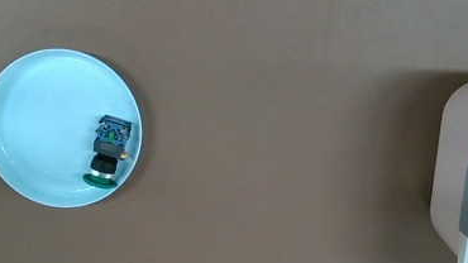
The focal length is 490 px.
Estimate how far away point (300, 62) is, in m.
0.55
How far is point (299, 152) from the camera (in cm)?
57.0
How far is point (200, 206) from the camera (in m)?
0.58
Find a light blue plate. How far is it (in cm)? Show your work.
Location: (46, 104)
Edges: (7, 183), (115, 74)
Size in pixels = √((115 - 7)² + (183 - 74)²) = 153 px
Real size ≈ 18.0 cm
Distance from the camera = focal length · real size / size in pixels = 490 · 18.0 / 153 = 57.6 cm
